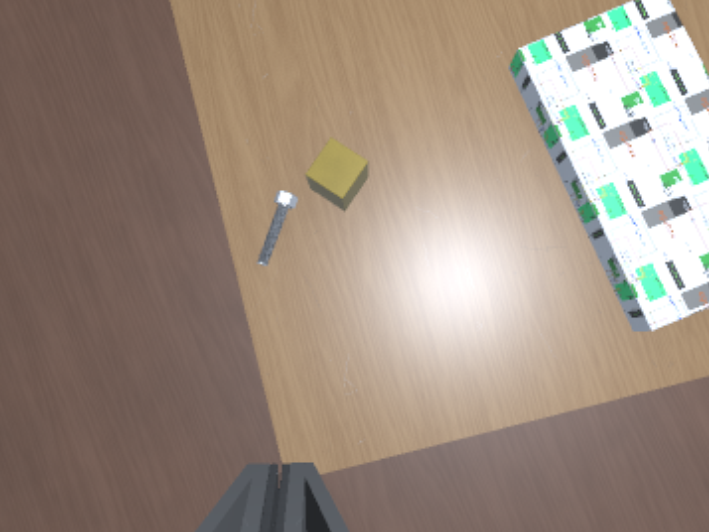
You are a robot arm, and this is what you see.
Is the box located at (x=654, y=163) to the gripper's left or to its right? Right.
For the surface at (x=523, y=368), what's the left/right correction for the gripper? 13.3 centimeters right.
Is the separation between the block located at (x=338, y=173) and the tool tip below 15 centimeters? No.
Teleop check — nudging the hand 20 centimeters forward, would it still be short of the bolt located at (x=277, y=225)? Yes.
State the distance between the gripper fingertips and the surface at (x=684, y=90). Approximately 36.5 centimeters.
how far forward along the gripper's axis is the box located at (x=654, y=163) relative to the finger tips Approximately 25.8 centimeters.
